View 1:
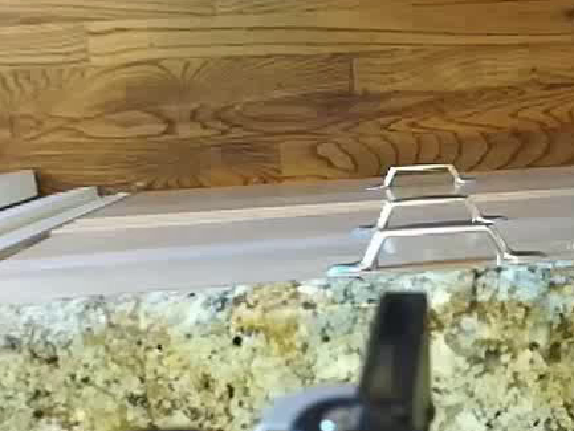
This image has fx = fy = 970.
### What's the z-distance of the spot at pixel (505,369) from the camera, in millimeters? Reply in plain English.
In camera coordinates, the spot at pixel (505,369) has a depth of 457mm.

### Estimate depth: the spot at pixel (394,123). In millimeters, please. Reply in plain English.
The camera is separated from the spot at pixel (394,123) by 1302mm.

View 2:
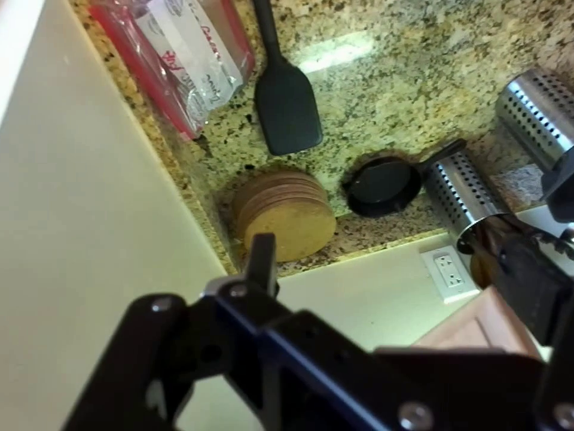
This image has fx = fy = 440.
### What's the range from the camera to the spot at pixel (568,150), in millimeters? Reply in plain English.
The spot at pixel (568,150) sits 668mm from the camera.

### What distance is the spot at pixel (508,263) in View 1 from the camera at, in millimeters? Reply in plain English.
The spot at pixel (508,263) in View 1 is at a depth of 471mm.

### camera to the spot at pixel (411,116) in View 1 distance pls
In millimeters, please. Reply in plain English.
Along the camera's viewing axis, the spot at pixel (411,116) in View 1 is 1298mm out.

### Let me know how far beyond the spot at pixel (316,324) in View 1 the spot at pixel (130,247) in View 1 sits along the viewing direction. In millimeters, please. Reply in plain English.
How much farther the spot at pixel (130,247) in View 1 is than the spot at pixel (316,324) in View 1 from the camera: 189mm.

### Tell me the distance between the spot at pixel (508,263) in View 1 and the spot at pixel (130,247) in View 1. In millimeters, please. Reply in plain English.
The 3D distance between the spot at pixel (508,263) in View 1 and the spot at pixel (130,247) in View 1 comes to 275mm.

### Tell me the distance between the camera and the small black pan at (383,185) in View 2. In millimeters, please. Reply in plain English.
In camera coordinates, the small black pan at (383,185) in View 2 has a depth of 866mm.

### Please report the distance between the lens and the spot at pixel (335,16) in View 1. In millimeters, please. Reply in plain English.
The spot at pixel (335,16) in View 1 lies at roughly 1293mm from the camera.

